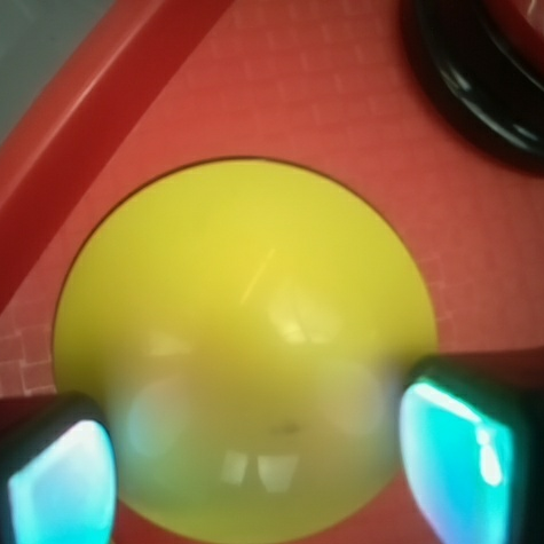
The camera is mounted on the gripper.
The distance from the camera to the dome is 6.3 centimeters.
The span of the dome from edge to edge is 6.2 centimeters.
